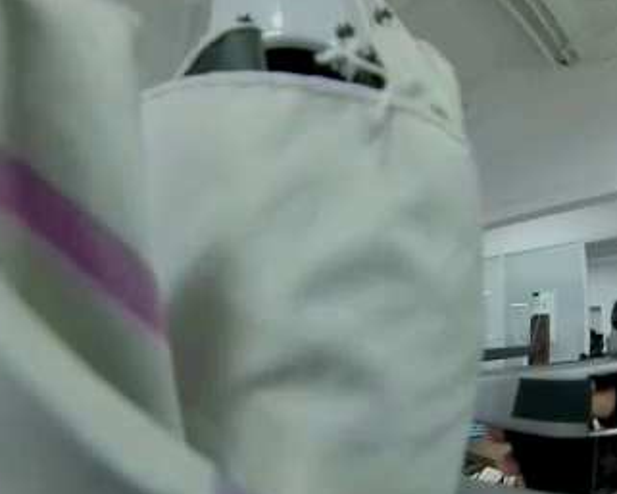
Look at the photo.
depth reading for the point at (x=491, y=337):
14.2 feet
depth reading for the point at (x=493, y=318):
14.4 feet
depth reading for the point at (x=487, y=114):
10.3 feet
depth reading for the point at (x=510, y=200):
9.3 feet
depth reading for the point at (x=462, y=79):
11.4 feet
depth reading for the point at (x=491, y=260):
15.2 feet
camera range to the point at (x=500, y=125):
9.8 feet
